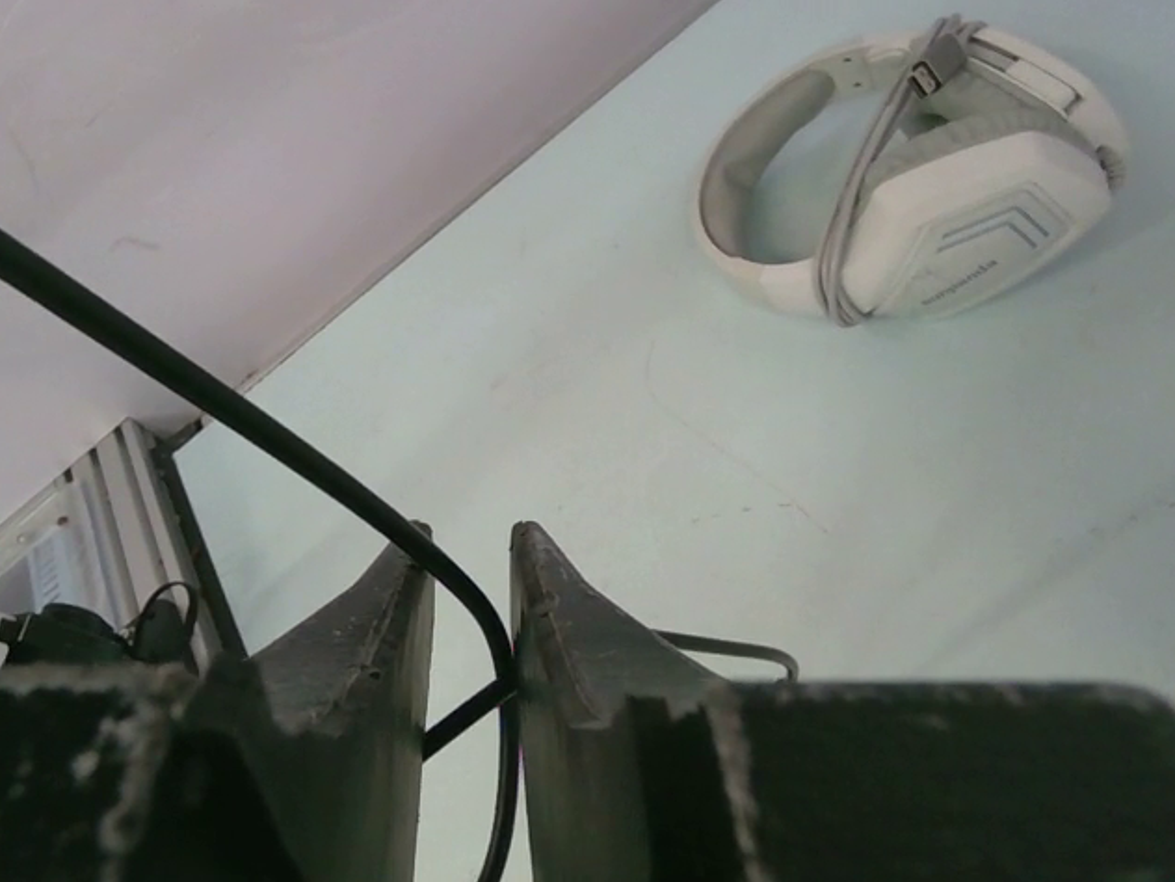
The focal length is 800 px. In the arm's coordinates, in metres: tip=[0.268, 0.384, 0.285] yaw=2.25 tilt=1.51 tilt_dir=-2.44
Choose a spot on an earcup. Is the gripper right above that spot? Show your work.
Earcup: pixel (962, 134)
Going straight down, the gripper lands at: (746, 810)
Offset right in the picture ~ 0.167 m
Offset up in the picture ~ 0.251 m
Picture right, in the arm's axes = (cos(yaw), sin(yaw)) = (cos(2.25), sin(2.25)) = (-0.628, 0.778)
Picture up, in the arm's axes = (-sin(yaw), cos(yaw)) = (-0.778, -0.628)
Move = offset right * picture right + offset up * picture up = 0.167 * (-0.628, 0.778) + 0.251 * (-0.778, -0.628) = (-0.300, -0.028) m
New position = tip + move = (0.268, 0.384) + (-0.300, -0.028) = (-0.032, 0.356) m
Distance to move = sqrt((-0.300)**2 + (-0.028)**2) = 0.301 m
Lined up (within 0.02 m)? 0.301 >= 0.02, so no
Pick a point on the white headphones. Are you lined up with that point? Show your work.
White headphones: pixel (973, 201)
Going straight down, the gripper lands at: (746, 810)
Offset right in the picture ~ 0.161 m
Offset up in the picture ~ 0.221 m
Picture right, in the arm's axes = (cos(yaw), sin(yaw)) = (cos(2.25), sin(2.25)) = (-0.628, 0.778)
Picture up, in the arm's axes = (-sin(yaw), cos(yaw)) = (-0.778, -0.628)
Move = offset right * picture right + offset up * picture up = 0.161 * (-0.628, 0.778) + 0.221 * (-0.778, -0.628) = (-0.273, -0.014) m
New position = tip + move = (0.268, 0.384) + (-0.273, -0.014) = (-0.005, 0.370) m
Distance to move = sqrt((-0.273)**2 + (-0.014)**2) = 0.273 m
Lined up (within 0.02 m)? 0.273 >= 0.02, so no
